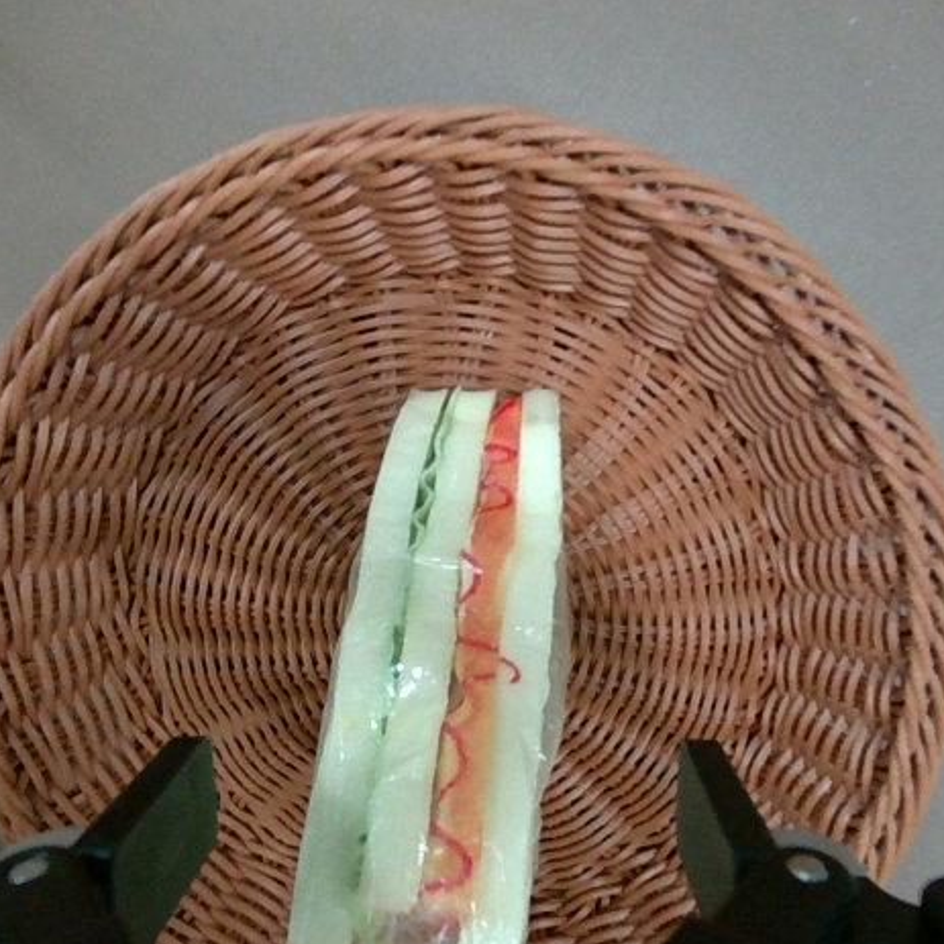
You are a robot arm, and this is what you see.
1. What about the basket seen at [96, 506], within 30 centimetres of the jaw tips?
yes
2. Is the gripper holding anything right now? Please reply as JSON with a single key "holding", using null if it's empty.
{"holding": null}
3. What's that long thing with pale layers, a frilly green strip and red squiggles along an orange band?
It looks like a sandwich, possibly a toy one, in clear plastic wrap.
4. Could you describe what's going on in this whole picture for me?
A round, brown woven basket sits on a plain grey surface, seen from above. Inside it is a single wrapped sandwich with pale bread-like layers and green and orange-red fillings. Two dark gripper fingers reach in from the bottom corners, spread apart.
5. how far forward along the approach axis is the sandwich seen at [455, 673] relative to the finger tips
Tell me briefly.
1.5 centimetres forward.
